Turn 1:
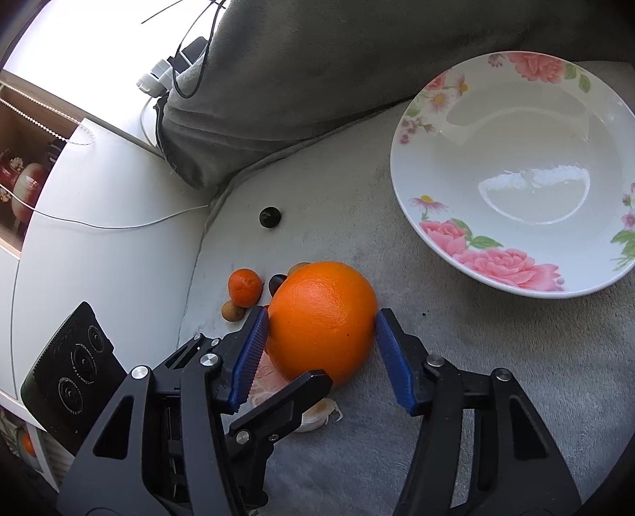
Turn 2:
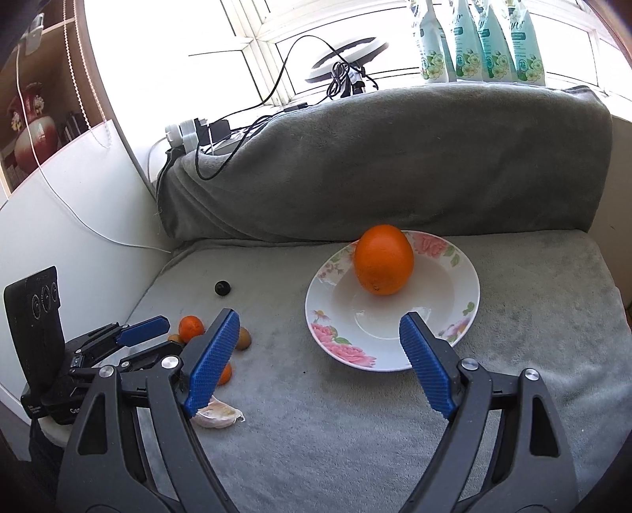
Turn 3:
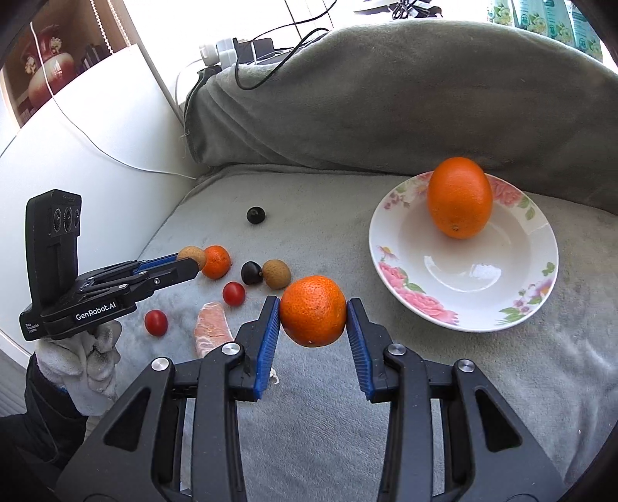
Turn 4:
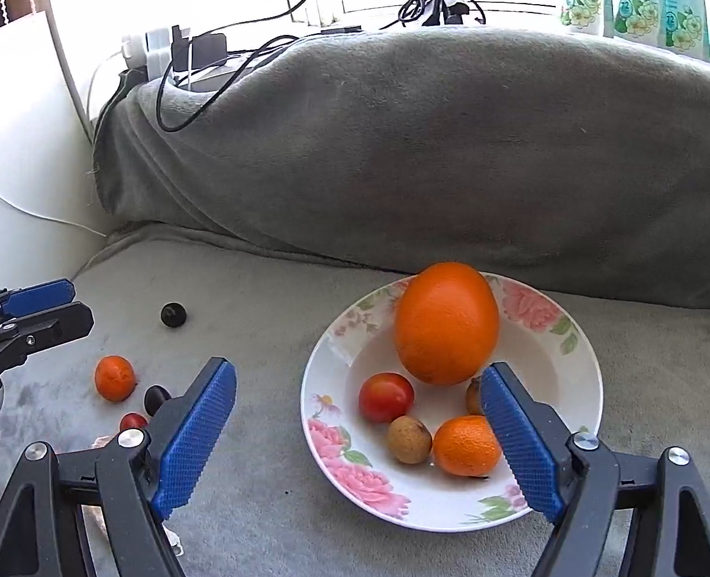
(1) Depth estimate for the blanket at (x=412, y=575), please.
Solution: About 5.8 inches from the camera.
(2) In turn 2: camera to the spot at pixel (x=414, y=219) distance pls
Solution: I'd say 12.1 inches.
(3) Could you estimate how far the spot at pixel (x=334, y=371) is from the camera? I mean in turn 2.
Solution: Somewhere near 8.4 inches.
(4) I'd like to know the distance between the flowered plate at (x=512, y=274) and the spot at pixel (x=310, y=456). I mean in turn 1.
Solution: Around 6.7 inches, point to point.
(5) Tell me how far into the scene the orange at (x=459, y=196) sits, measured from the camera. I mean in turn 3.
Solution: The orange at (x=459, y=196) sits about 6.4 inches away.
